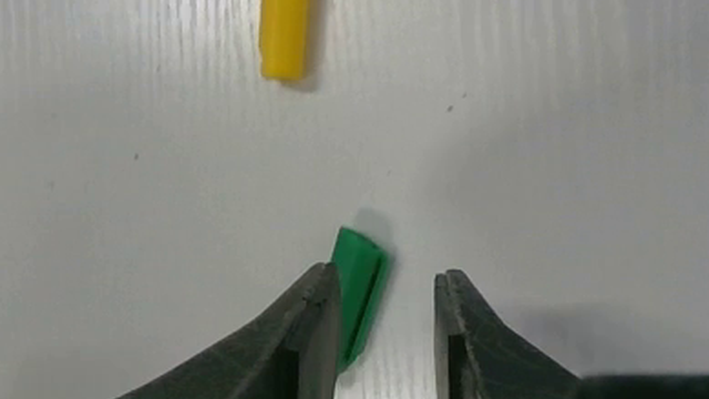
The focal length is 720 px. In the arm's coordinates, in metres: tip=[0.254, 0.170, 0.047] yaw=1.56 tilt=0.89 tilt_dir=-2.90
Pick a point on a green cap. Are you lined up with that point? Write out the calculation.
Green cap: at (358, 283)
Where the gripper would land, going straight down: (446, 255)
Error right in the image ≈ -0.021 m
Error up in the image ≈ -0.006 m
Image right, in the arm's axes = (cos(yaw), sin(yaw)) = (cos(1.56), sin(1.56)) = (0.011, 1.000)
Image up, in the arm's axes = (-sin(yaw), cos(yaw)) = (-1.000, 0.011)
Move = error right × image right + error up × image up = -0.021 × (0.011, 1.000) + (-0.006) × (-1.000, 0.011) = (0.006, -0.021) m
Target = tip + move = (0.254, 0.170) + (0.006, -0.021) = (0.260, 0.149) m
Distance to move = √(0.006² + (-0.021)²) = 0.022 m
Lined up (within 0.02 m)? 0.022 ≥ 0.02, so no
